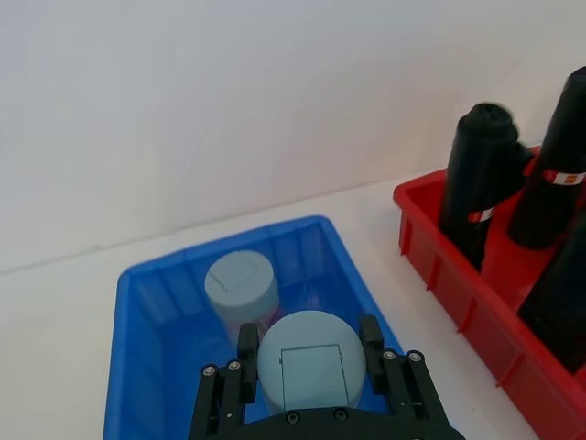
Q: How far apart, point to point, are the blue box @ (129, 276) and the point at (71, 203)?
A: 13.8 cm
Q: Compute the depth of the blue box @ (129, 276) in camera coordinates.
A: 28.0 cm
Q: Distance of the point at (416, 158) from the lens?
A: 45.4 cm
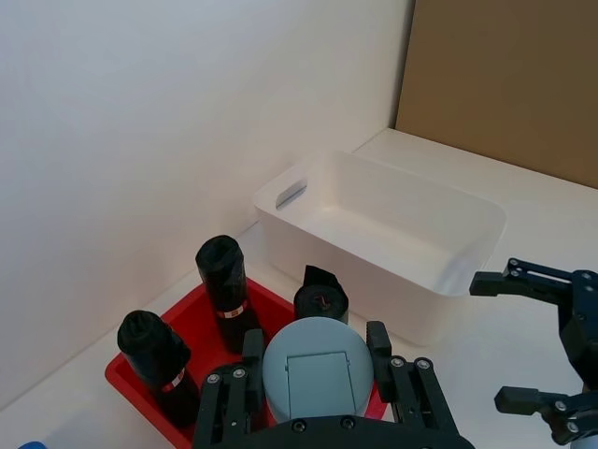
Q: How far apart, point to point, are the point at (254, 221) and the white box @ (392, 243)?
A: 23.8 cm
Q: Compute the depth of the point at (202, 90) in camera coordinates.
A: 45.0 cm
Q: Distance of the point at (294, 338) from the lens?
A: 17.4 cm
